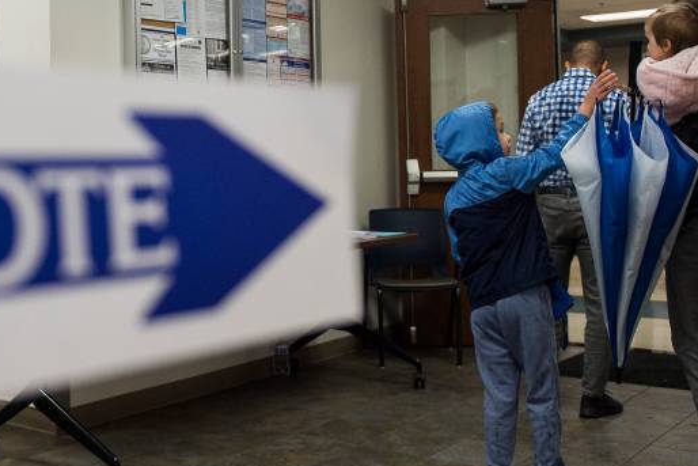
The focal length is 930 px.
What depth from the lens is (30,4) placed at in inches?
120

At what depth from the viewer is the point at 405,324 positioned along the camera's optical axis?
15.2 ft

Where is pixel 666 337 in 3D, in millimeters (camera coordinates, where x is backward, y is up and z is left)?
(-4834, -525, -1590)

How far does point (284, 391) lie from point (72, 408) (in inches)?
36.1

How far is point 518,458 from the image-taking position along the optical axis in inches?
111

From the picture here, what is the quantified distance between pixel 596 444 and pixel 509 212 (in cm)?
113

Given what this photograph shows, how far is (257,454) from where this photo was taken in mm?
2897

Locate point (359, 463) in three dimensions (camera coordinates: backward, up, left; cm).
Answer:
(-279, -69, -3)

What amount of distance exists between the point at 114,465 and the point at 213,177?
6.88 ft

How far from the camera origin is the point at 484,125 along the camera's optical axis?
7.10 feet

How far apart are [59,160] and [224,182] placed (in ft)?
0.57

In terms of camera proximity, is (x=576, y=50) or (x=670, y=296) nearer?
(x=670, y=296)

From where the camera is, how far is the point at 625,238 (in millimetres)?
1802

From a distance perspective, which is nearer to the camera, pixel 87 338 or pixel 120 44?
pixel 87 338

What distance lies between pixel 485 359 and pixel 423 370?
1.81 m

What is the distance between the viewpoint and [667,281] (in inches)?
90.2

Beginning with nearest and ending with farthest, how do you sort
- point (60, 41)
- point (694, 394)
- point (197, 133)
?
point (197, 133)
point (694, 394)
point (60, 41)

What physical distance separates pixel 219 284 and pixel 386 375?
3544 mm

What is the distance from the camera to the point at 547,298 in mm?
2250

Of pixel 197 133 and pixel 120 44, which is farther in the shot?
pixel 120 44

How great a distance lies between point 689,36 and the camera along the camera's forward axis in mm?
2178

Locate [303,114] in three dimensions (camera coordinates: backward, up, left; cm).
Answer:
(-62, 8, 3)

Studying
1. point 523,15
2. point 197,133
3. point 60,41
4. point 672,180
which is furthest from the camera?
point 523,15
